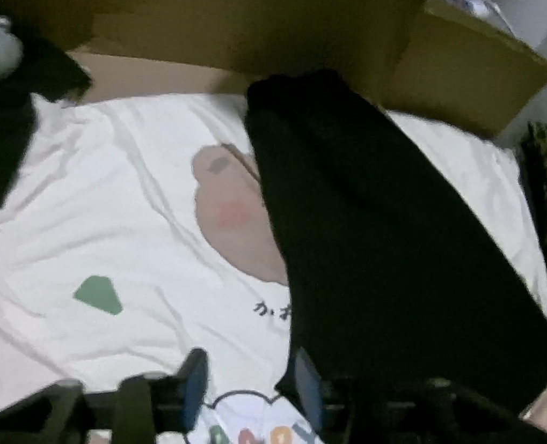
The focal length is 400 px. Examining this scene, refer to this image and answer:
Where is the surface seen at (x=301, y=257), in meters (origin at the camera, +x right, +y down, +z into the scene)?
(0.031, 0.039, 0.437)

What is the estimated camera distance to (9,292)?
36.2cm

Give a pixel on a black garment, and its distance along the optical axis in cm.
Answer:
(384, 229), 46.2 cm

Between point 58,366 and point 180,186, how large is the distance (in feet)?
0.826

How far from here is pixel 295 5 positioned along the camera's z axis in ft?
1.679

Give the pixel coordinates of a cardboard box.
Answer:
[201,4]

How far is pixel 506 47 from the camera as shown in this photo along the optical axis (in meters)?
0.456

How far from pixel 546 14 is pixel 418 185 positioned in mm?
371

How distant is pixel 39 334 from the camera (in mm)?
352

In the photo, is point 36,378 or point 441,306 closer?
point 36,378

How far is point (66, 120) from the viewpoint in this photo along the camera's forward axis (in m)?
0.475

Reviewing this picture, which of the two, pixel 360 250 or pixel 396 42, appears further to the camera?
pixel 396 42

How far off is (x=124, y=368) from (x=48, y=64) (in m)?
0.474

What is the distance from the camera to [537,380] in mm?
403

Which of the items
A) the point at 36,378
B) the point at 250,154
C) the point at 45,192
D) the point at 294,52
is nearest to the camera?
the point at 36,378

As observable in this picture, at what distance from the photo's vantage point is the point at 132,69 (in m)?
0.599

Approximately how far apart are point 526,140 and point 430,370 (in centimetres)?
46.1

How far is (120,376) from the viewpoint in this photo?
35.3cm

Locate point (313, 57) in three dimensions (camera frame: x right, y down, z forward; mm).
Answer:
(64, -259, 585)

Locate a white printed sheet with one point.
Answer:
[104, 219]
